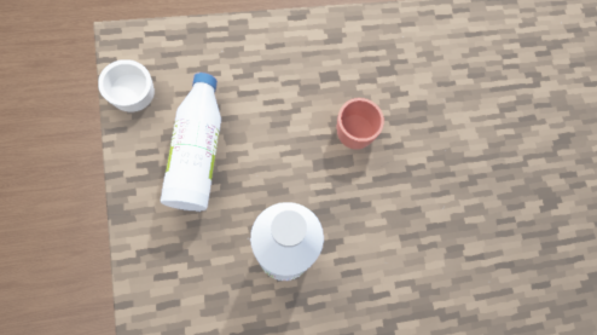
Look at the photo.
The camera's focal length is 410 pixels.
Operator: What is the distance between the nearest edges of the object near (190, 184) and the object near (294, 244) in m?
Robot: 0.077 m
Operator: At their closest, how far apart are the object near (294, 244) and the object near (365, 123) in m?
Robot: 0.133 m
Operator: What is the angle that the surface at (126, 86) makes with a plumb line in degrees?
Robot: 90°
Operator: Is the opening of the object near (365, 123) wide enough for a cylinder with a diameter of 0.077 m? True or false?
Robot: false
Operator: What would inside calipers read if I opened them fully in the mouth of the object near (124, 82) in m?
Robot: 0.054 m
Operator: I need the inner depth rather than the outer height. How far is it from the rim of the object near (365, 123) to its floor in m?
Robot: 0.038 m
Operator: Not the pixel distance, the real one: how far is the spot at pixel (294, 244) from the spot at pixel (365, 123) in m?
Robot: 0.300 m
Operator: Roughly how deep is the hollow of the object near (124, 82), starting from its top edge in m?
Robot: 0.022 m
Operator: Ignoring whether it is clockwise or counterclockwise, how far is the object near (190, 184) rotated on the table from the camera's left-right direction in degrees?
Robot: 84°
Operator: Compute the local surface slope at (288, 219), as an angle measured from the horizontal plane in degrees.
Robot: 0°
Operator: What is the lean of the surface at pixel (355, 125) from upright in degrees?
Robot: 90°
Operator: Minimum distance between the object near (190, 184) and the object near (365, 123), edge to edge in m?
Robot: 0.154 m
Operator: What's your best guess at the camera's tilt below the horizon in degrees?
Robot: 72°
